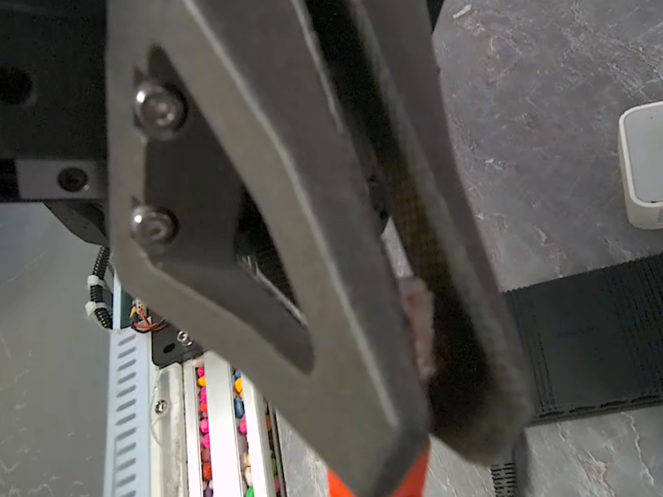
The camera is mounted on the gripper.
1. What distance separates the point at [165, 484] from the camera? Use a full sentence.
The point at [165, 484] appears at a camera distance of 34.3 cm.
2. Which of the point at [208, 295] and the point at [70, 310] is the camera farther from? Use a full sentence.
Of the point at [208, 295] and the point at [70, 310], the camera is farther from the point at [70, 310].
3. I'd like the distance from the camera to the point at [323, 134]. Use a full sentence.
The point at [323, 134] sits 6.6 cm from the camera.
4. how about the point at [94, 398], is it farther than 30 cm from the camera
Yes
